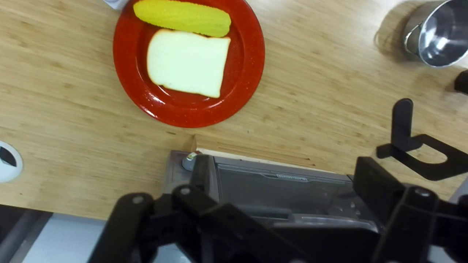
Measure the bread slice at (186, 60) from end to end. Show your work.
Physical size ≈ 13.1 cm
Endpoints: (147, 53), (224, 68)
Apparent size = sqrt((224 - 147)^2 + (68 - 53)^2) = 78 px
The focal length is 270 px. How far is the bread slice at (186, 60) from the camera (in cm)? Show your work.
Distance from the camera = focal length * physical size / apparent size = 270 * 13.1 / 78 = 45.3 cm
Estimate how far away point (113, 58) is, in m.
0.457
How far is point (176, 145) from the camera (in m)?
0.544
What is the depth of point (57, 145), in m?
0.503
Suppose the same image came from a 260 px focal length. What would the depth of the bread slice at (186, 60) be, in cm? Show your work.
Distance from the camera = focal length * physical size / apparent size = 260 * 13.1 / 78 = 43.7 cm
